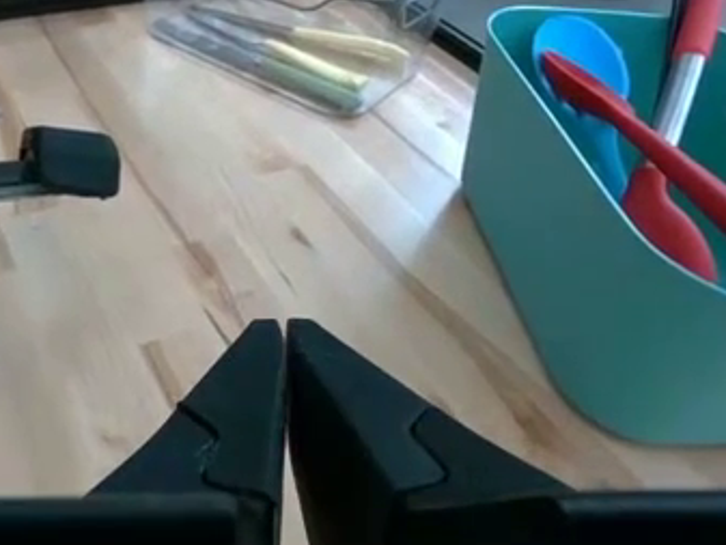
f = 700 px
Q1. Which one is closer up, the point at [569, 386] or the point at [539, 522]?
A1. The point at [539, 522].

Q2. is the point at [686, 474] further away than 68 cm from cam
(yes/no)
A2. No.

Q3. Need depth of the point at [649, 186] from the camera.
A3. About 39.0 cm.

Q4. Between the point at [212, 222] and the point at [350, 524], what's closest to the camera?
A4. The point at [350, 524].

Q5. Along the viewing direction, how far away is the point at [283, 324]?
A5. About 39.5 cm.

